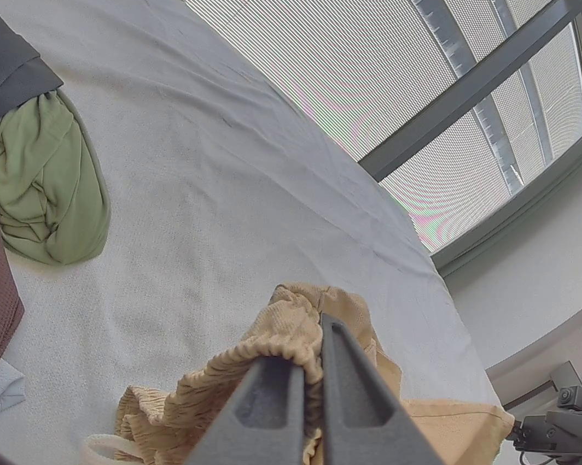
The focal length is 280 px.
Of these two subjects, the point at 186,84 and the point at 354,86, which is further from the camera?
the point at 354,86

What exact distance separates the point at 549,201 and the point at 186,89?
2295 millimetres

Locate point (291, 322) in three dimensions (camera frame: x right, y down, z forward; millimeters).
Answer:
(0, 26, 83)

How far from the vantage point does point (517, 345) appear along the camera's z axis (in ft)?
4.810

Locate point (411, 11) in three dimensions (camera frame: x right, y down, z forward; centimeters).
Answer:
(52.9, -94.1, 92.3)

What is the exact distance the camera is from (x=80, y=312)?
0.584ft

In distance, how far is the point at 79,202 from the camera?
188mm

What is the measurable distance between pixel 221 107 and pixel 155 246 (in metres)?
0.359

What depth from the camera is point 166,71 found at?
41.8 cm

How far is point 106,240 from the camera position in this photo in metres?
0.223

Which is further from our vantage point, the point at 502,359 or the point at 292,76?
the point at 502,359

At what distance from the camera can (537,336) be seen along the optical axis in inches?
54.80

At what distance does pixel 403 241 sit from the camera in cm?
108.3

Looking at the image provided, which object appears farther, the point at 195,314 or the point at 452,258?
the point at 452,258

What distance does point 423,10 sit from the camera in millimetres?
922

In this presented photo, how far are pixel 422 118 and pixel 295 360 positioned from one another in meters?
1.535

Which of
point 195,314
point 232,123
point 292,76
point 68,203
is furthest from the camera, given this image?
point 292,76

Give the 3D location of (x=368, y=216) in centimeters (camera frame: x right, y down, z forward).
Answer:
(24.3, -4.8, 87.7)

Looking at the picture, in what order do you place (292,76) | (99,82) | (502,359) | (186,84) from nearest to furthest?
(99,82) → (186,84) → (292,76) → (502,359)

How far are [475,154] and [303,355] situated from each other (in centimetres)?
178.6

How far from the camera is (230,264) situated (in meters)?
0.323

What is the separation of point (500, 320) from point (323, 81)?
1.844 metres

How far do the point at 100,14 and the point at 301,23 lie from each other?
851mm
